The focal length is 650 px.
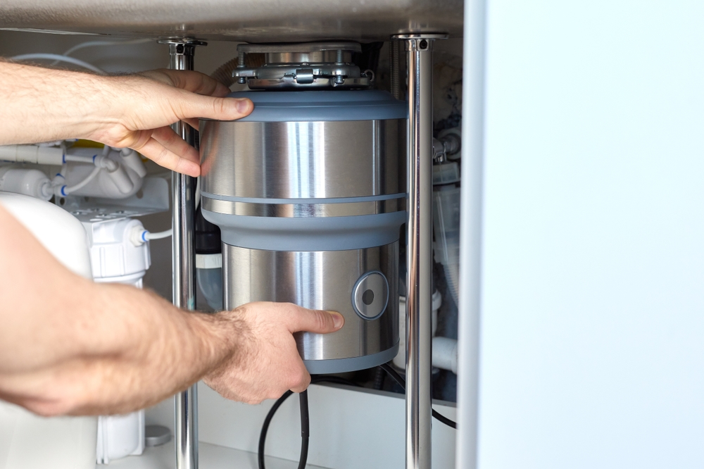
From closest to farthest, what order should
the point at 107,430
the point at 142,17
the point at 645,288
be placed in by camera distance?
1. the point at 645,288
2. the point at 142,17
3. the point at 107,430

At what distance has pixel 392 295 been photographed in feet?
2.41

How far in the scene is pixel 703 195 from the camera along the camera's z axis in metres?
0.37

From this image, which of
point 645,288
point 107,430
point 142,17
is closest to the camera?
point 645,288

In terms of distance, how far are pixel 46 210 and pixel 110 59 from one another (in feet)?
2.31

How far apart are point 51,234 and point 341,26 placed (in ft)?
1.19

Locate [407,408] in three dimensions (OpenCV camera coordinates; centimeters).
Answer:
(6, 19, 72)

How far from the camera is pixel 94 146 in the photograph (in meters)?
1.20

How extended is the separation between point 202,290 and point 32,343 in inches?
22.3

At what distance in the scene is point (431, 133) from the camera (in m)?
0.67

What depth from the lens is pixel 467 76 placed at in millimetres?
395

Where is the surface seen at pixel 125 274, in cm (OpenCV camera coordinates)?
(-36, 6, 102)

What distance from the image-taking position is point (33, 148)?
1188mm

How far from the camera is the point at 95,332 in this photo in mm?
387

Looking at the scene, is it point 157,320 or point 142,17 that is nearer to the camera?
point 157,320

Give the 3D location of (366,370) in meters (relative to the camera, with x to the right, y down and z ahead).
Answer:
(0.02, 0.23, 1.08)

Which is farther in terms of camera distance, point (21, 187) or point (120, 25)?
point (21, 187)

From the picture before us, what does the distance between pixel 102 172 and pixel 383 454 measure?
695 mm

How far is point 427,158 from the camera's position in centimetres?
68

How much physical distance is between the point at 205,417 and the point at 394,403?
14.5 inches

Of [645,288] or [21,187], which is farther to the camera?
[21,187]

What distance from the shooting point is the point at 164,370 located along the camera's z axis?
1.48 ft

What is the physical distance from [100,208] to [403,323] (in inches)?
23.8
